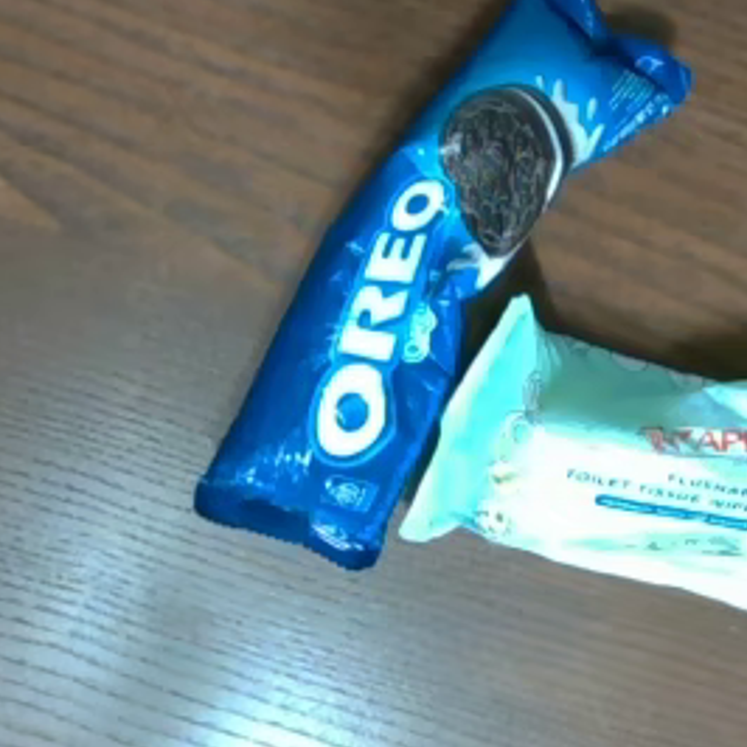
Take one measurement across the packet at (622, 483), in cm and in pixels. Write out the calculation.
True span ≈ 6.4 cm
Edge pixels: (601, 571), (652, 366)
Span in pixels = √((652 - 601)² + (571 - 366)²) = 211 px
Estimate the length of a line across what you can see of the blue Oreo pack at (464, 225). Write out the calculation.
True span ≈ 18.8 cm
Edge pixels: (260, 532), (603, 19)
Span in pixels = √((603 - 260)² + (532 - 19)²) = 617 px
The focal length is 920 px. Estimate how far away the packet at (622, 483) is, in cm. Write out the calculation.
Distance = focal length × true span / span in pixels = 920 × 6.4 / 211 = 27.9 cm
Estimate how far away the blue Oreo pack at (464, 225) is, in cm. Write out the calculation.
Distance = focal length × true span / span in pixels = 920 × 18.8 / 617 = 28.0 cm
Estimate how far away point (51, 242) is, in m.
0.291
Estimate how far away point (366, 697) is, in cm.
30.3
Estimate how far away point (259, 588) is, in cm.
30.0
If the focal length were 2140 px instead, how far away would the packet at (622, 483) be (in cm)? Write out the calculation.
Distance = focal length × true span / span in pixels = 2140 × 6.4 / 211 = 64.9 cm
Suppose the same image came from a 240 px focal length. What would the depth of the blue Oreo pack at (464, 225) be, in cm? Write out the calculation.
Distance = focal length × true span / span in pixels = 240 × 18.8 / 617 = 7.3 cm
